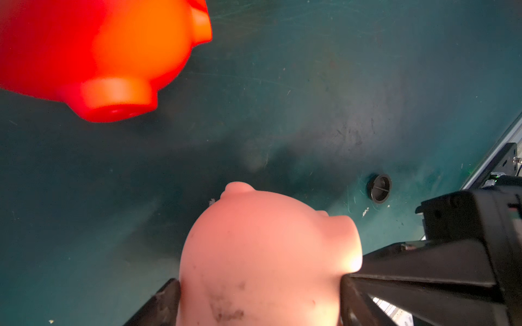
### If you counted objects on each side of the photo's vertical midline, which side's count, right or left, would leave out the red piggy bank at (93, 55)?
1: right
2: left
1: right

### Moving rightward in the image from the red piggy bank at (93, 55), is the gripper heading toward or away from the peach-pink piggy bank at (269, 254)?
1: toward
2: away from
1: toward

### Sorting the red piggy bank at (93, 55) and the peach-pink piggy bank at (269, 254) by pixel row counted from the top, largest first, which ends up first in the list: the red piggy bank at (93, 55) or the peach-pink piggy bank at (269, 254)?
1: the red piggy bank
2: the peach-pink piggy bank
2: the peach-pink piggy bank

